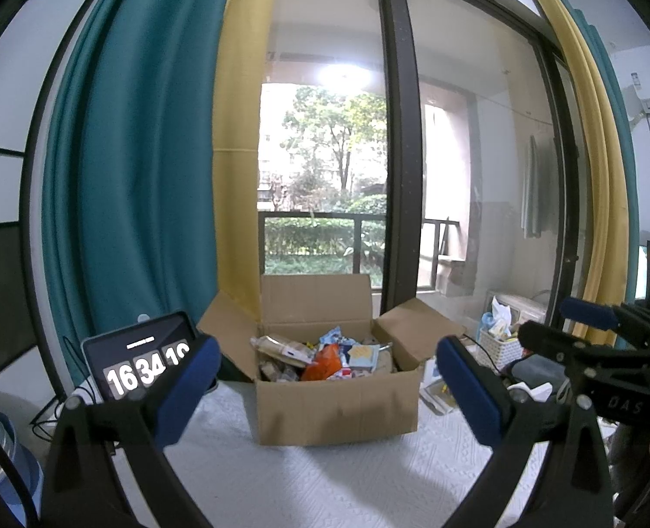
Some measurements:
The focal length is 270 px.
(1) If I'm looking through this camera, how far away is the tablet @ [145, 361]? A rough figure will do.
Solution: 39cm
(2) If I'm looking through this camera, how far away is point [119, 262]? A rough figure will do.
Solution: 40cm
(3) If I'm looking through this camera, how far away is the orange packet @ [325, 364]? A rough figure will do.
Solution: 40cm
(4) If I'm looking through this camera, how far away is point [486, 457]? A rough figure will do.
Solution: 29cm
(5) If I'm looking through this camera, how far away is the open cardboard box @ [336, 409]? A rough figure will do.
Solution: 36cm
